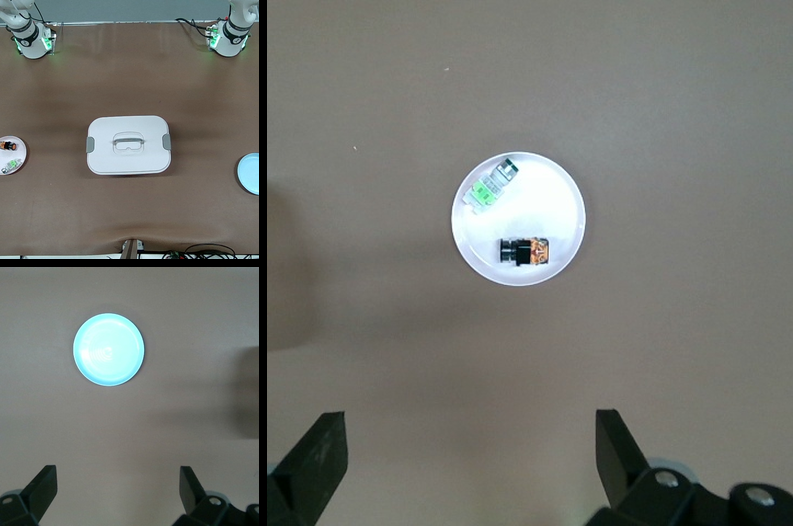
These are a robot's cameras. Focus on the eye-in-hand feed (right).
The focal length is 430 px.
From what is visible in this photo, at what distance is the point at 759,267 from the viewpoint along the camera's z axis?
2.041 ft

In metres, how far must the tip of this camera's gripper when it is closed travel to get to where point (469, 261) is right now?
0.449

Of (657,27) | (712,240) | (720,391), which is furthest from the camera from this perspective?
(720,391)

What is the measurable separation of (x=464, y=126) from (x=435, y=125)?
1.57 inches

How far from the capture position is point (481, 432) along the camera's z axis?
66.4 cm

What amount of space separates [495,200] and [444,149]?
10.1cm

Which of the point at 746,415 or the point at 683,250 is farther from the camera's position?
the point at 746,415

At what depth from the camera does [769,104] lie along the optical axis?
1.913ft

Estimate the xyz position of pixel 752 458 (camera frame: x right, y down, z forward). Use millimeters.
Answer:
(342, 303, 675)

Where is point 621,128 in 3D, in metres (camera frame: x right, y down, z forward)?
(0.123, -0.182, 0.585)

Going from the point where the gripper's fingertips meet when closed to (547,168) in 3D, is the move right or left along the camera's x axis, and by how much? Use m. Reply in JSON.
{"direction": "right", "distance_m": 0.045}

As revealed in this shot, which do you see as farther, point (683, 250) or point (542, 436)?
point (542, 436)

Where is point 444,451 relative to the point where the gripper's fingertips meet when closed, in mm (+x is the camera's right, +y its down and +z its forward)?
(-116, 244, 507)

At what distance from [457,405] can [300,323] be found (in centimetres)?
27.5

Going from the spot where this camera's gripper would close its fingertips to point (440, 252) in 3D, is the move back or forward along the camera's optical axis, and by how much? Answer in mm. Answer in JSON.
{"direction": "forward", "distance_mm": 450}

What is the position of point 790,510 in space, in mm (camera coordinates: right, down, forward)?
(56, 54, 96)

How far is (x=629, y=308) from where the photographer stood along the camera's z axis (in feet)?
2.069

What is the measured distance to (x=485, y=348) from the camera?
2.098 ft

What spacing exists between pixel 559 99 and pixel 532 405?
45.1 centimetres

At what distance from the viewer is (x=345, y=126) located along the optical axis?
57.8 centimetres

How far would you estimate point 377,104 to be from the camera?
1.882 ft

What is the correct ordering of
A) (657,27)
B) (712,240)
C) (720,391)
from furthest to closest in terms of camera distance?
(720,391) → (712,240) → (657,27)

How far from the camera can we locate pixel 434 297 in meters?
0.624

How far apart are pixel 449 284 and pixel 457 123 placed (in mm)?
229

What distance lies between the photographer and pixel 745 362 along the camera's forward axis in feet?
2.123

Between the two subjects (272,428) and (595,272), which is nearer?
(595,272)

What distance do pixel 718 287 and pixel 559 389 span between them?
277 millimetres
